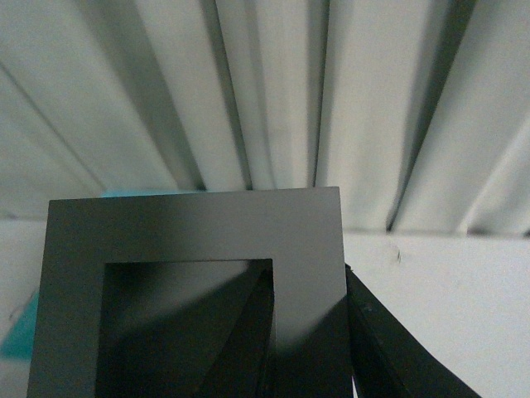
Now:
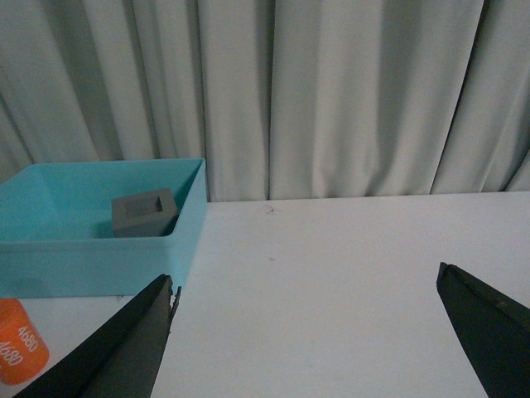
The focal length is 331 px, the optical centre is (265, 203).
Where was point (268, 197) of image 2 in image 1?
[390, 228]
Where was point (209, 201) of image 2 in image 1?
hidden
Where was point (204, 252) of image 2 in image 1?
hidden
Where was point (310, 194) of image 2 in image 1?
[453, 230]
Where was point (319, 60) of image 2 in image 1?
out of view
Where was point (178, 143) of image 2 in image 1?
[278, 176]
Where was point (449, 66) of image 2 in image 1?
out of view
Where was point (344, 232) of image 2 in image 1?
[507, 312]
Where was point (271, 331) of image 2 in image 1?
out of view
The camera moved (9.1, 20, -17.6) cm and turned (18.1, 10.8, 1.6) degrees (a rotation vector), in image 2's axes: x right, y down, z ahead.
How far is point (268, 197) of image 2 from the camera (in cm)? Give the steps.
In image 1: (390, 228)
Lens distortion: small
With the camera's turn undone = (390, 228) rotated by (-18.1, -10.8, -1.6) degrees = (331, 333)
Parallax in y = 333 − 197 = 136 px
Pixels from centre = 333 − 203 = 130 px
Depth = (focal length × move down − pixels from centre × move ahead) / parallax = (331 × 20 − 130 × (-17.6)) / 136 = (6620 − (-2288)) / 136 = 8908 / 136 = 65.5 cm
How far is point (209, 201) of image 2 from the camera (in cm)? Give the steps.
In image 1: hidden, so can't triangulate
Depth ≈ 65.0 cm
